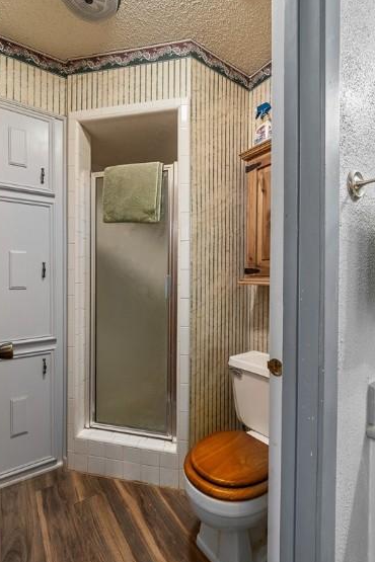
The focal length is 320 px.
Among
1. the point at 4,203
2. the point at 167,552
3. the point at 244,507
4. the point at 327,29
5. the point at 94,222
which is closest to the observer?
the point at 327,29

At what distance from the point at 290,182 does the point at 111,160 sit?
1931 mm

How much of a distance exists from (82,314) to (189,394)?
0.81m

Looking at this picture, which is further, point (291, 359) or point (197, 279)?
point (197, 279)

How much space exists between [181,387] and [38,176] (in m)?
1.47

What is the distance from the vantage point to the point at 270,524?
803 mm

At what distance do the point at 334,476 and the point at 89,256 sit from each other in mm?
1737

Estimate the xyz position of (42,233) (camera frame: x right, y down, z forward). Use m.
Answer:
(-0.87, -0.28, 1.88)

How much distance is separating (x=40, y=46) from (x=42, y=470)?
2.45 meters

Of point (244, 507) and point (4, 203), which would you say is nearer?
point (244, 507)

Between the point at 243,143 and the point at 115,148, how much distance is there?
89 centimetres

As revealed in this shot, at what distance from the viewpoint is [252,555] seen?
4.16 ft

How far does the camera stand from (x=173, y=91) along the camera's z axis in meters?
1.80

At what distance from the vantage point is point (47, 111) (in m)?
1.87

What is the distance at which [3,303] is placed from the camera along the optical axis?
175 cm

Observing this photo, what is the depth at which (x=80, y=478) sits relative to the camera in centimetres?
183

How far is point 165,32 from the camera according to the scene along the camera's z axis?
1716 mm

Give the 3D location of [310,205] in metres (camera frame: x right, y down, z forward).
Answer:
(0.28, -0.17, 0.73)

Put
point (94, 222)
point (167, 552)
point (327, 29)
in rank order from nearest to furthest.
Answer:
point (327, 29) → point (167, 552) → point (94, 222)

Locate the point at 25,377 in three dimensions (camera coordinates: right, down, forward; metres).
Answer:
(-0.94, 0.56, 1.82)

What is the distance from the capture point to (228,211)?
1.95 metres

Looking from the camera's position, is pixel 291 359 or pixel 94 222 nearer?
pixel 291 359

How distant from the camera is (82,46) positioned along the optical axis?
1803mm
